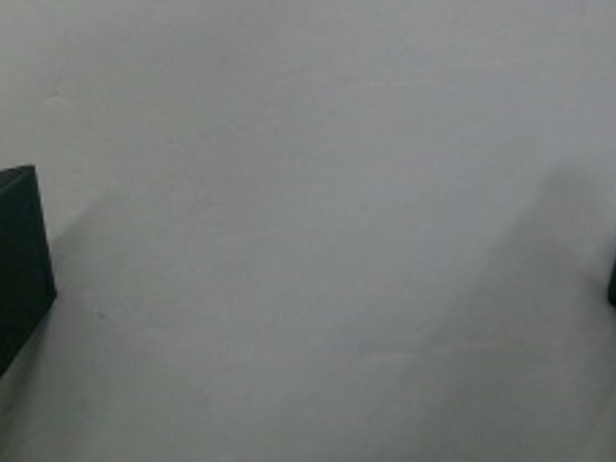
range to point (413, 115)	4.4 inches.
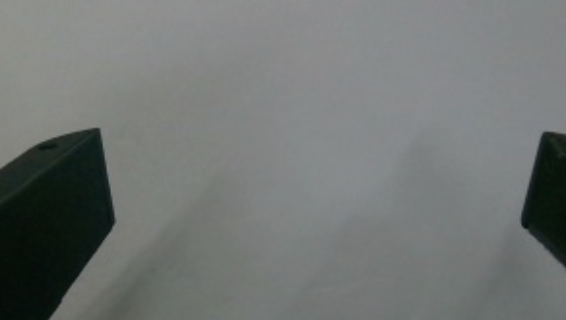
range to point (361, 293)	4.5 inches.
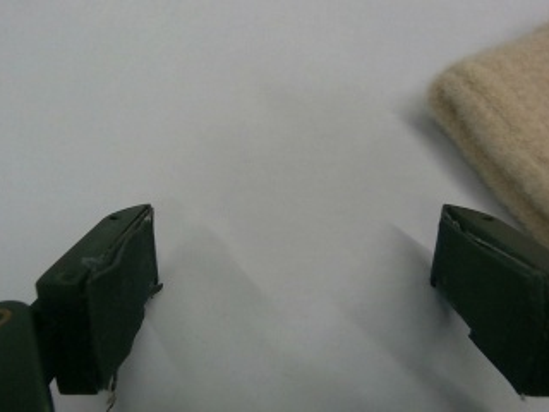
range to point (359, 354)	3.9 inches.
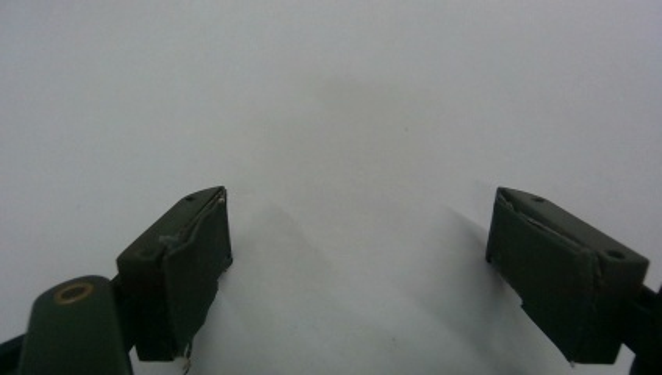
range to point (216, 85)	5.5 inches.
